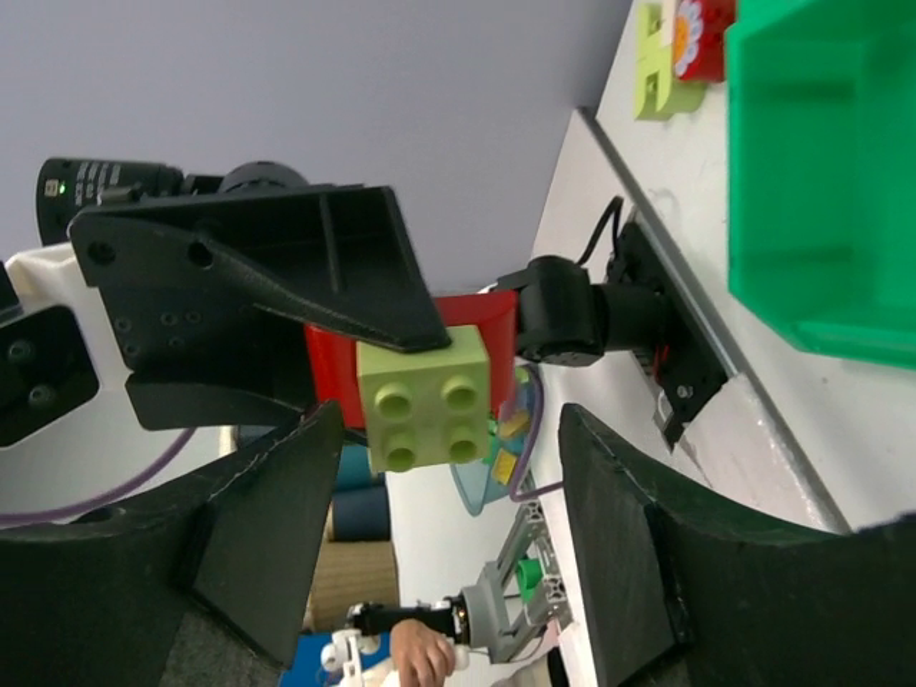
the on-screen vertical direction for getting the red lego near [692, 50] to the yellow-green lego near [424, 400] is down
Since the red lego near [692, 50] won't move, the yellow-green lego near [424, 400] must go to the right in the image to meet it.
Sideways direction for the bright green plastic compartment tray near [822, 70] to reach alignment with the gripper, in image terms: left.
